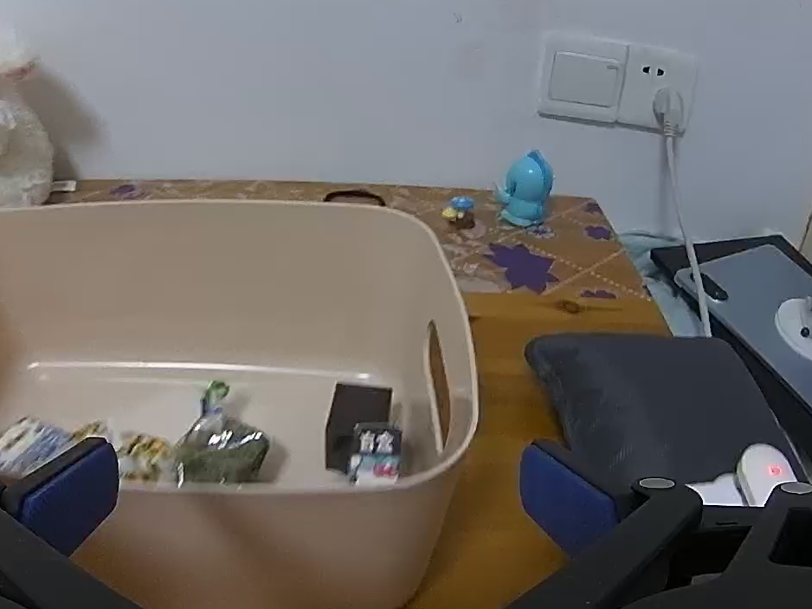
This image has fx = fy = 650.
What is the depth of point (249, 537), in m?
0.212
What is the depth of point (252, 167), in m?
0.673
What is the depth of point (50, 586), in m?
0.064
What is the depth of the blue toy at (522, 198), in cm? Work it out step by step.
True size ≈ 7.3 cm
Edge pixels: (516, 225), (535, 150)
Size in pixels = √((535 - 516)² + (225 - 150)²) = 77 px
Distance = focal length × true size / size in pixels = 650 × 7.3 / 77 = 61.6 cm
